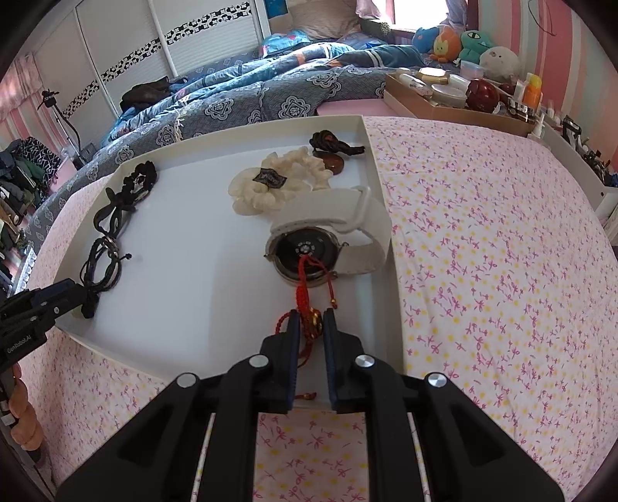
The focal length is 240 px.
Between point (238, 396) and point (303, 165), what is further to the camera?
point (303, 165)

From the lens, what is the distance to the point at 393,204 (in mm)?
176

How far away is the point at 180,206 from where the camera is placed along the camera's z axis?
0.208 metres

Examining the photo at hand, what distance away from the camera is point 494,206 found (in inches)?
6.43

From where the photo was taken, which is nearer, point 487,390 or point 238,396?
point 238,396

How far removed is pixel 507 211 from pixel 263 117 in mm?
565

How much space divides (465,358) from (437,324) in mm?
28

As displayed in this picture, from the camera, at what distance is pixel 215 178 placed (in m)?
0.222

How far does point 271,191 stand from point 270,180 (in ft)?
0.062

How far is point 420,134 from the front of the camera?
22.9 cm

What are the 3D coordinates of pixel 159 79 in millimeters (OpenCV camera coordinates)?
(-1575, -1828, 1591)

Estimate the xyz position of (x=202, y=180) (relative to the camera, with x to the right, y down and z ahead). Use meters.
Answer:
(-0.113, -0.078, 0.225)

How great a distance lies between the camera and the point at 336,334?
0.096 metres

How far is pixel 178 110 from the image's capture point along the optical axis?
0.551m

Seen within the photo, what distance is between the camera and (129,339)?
5.38 inches

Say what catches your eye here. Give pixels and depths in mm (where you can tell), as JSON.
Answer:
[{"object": "red cord bracelet", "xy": [307, 305]}, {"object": "white-strapped watch", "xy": [309, 251], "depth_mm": 144}, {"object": "cream scrunchie", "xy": [270, 182], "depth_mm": 177}]

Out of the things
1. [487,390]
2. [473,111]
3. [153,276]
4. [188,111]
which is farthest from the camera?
[188,111]

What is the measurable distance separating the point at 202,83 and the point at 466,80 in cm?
130.7
